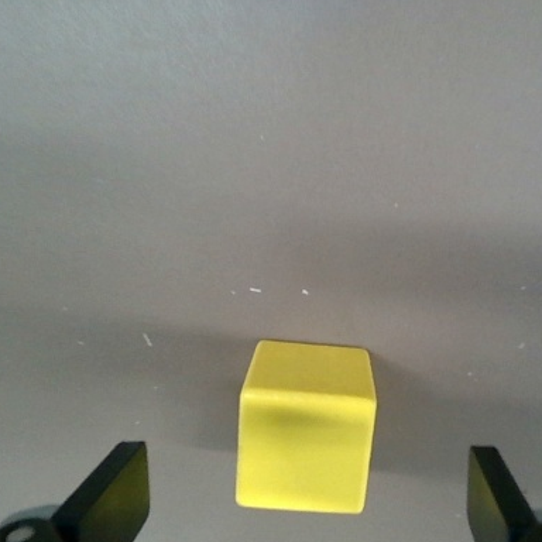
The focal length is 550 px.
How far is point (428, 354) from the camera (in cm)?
24.7
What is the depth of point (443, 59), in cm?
21.6
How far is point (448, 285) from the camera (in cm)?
23.9
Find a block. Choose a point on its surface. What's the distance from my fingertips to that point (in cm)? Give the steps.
Where the fingertips would meet: at (313, 459), depth ≈ 16.4 cm
Block: at (305, 428), depth ≈ 20.1 cm
Ahead = object depth - fingertip depth = 20.1 - 16.4 = 3.7 cm
Right of the fingertips ≈ -0.5 cm
Down from the fingertips ≈ 0.2 cm
Straight-line distance = sqrt(ahead^2 + right^2 + down^2) = sqrt(3.7^2 + (-0.5)^2 + 0.2^2) = 3.7 cm
